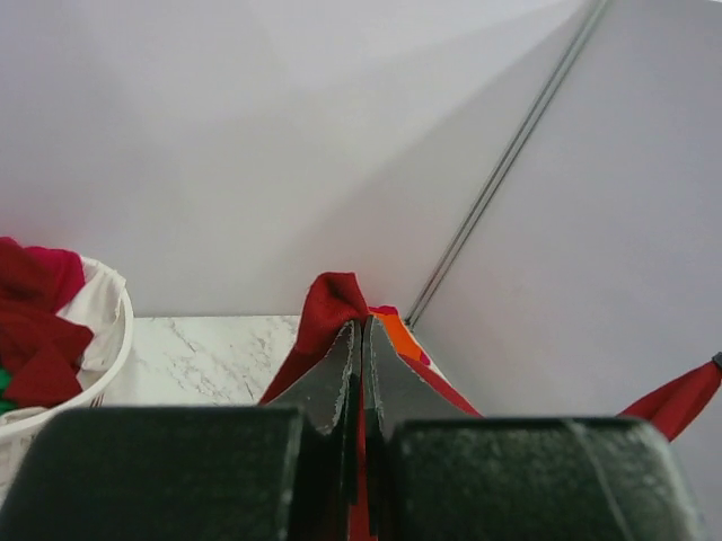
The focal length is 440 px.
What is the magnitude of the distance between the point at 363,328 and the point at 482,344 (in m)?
1.048

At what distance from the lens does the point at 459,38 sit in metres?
0.831

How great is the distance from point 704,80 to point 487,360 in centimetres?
71.6

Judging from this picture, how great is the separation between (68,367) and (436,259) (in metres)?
0.878

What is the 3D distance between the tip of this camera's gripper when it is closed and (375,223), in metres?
0.878

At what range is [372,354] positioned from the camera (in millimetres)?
105

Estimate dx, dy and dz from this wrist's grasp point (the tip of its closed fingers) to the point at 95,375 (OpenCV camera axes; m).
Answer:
(-0.367, 0.122, 0.443)

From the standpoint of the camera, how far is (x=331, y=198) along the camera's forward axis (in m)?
0.914

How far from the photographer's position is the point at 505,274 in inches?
42.50

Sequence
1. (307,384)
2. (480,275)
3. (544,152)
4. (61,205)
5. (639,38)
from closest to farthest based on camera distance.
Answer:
(307,384) → (61,205) → (639,38) → (544,152) → (480,275)

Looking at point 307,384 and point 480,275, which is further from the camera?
point 480,275

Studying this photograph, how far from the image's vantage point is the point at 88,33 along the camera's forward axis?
0.564m

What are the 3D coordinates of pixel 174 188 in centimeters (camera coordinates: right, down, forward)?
(-32.6, -14.1, 74.4)

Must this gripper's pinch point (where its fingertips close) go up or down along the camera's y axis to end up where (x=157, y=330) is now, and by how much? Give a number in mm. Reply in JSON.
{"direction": "down", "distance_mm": 95}

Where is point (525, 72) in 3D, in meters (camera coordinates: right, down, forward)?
(0.345, -0.436, 0.956)

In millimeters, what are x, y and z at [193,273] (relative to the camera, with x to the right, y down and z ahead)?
(-341, 2, 864)

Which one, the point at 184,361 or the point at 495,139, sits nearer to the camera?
the point at 184,361

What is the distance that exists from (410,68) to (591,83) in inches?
16.41

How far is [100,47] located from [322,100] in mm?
337

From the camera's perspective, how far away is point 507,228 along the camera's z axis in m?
1.082

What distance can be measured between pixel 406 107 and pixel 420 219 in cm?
29.4

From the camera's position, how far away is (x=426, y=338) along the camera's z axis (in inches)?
49.96

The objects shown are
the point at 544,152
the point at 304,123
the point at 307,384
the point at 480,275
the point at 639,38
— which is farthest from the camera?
the point at 480,275

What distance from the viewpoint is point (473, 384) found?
44.63 inches

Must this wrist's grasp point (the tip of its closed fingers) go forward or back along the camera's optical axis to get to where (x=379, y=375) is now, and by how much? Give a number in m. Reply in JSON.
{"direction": "back", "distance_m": 0.057}

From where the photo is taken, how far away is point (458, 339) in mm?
1181

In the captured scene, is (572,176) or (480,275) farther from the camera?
(480,275)
